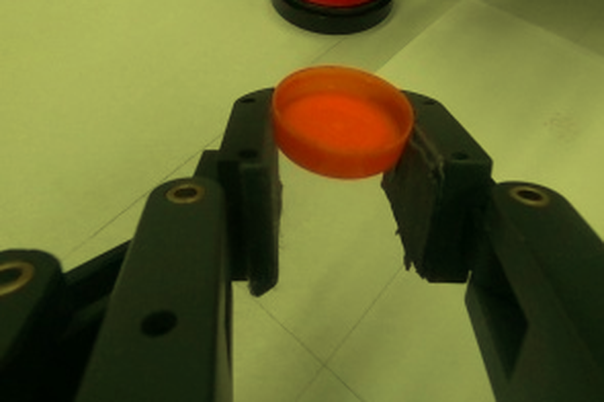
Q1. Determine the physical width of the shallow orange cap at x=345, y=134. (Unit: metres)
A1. 0.032 m

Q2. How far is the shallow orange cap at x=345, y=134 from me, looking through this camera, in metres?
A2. 0.105 m

